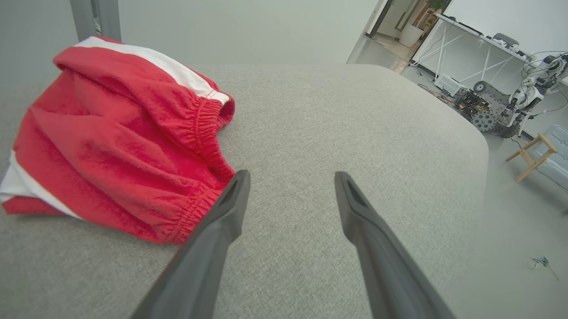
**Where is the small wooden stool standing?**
on the floor

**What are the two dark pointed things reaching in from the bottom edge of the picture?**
gripper fingers

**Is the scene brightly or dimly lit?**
The scene is brightly and fairly evenly lit.

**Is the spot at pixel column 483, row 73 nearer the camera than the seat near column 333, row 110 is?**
No

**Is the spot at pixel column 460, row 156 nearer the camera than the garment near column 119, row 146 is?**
No

